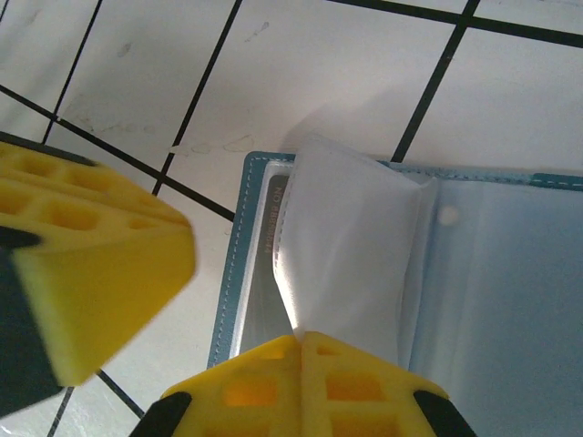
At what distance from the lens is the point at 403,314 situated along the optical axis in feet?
0.395

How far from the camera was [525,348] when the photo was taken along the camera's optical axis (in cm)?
10.3

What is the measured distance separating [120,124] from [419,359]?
17.9cm

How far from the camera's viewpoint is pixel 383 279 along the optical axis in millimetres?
120

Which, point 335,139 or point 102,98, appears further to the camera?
point 102,98

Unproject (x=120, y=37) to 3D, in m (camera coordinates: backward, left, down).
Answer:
(-0.197, 0.095, -0.102)

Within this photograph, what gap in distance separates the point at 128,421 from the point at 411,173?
0.164 m

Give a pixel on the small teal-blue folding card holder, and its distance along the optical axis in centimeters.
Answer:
[239,264], 15.0 centimeters

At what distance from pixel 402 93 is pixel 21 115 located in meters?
0.237

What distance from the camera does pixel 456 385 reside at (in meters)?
0.110

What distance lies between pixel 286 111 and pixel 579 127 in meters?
0.100

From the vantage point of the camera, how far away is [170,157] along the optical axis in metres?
0.172

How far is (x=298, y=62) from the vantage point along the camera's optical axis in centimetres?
14.9

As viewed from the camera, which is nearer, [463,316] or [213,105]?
[463,316]

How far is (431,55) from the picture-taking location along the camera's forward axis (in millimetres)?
127

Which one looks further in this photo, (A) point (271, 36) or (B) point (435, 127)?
(A) point (271, 36)

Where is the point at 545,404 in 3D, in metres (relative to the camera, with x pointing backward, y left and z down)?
(-0.100, -0.071, 0.051)

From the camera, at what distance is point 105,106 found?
196 mm
